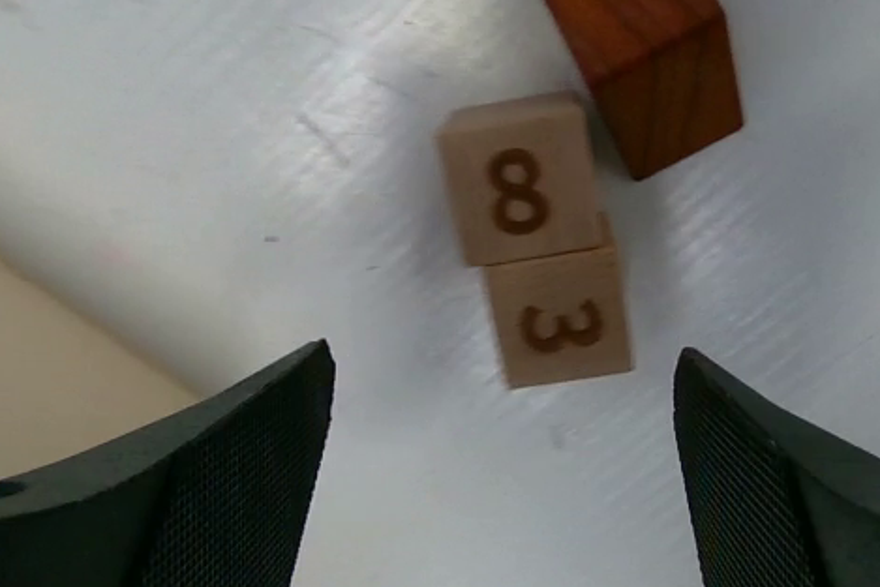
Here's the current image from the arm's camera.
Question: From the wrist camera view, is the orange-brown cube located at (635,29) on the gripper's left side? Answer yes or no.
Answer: no

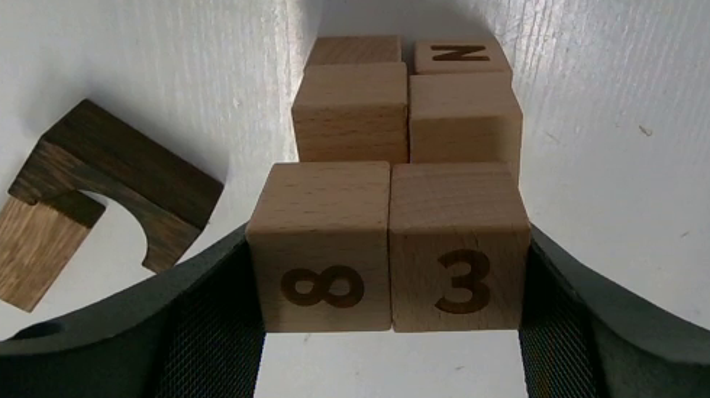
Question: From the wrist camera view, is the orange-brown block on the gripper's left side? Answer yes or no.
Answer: yes

